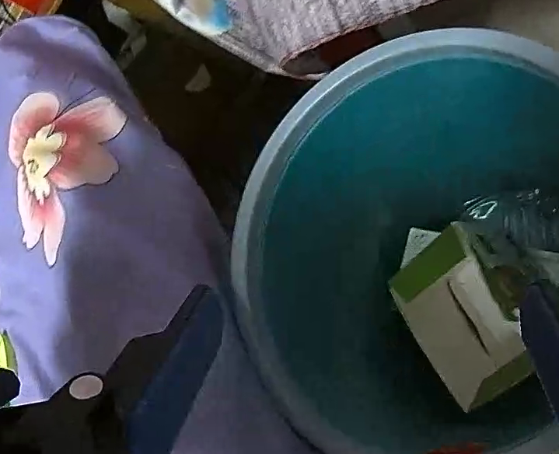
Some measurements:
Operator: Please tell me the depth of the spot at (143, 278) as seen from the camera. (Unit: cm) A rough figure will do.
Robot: About 27 cm from the camera.
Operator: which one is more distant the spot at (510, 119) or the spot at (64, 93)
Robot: The spot at (64, 93), it's more distant.
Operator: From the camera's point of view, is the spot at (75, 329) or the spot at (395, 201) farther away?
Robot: The spot at (395, 201) is the farther one.
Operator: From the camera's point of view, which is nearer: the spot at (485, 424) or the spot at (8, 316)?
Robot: the spot at (485, 424)
